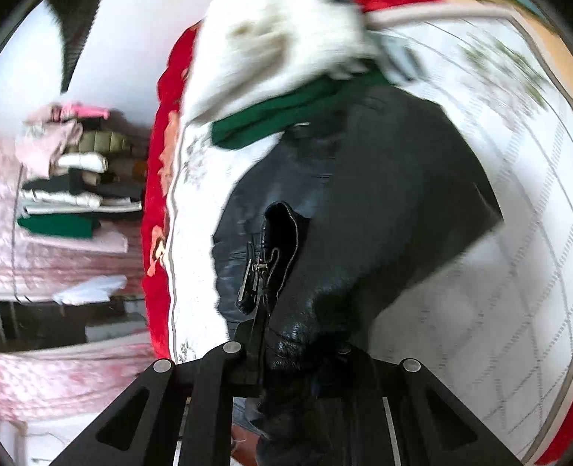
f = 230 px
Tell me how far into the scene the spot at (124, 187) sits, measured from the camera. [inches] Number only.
50.6
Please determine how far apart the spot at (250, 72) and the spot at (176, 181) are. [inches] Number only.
16.5
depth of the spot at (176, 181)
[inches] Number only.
22.5
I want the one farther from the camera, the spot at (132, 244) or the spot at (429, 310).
spot at (132, 244)
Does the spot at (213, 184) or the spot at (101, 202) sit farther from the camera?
spot at (101, 202)
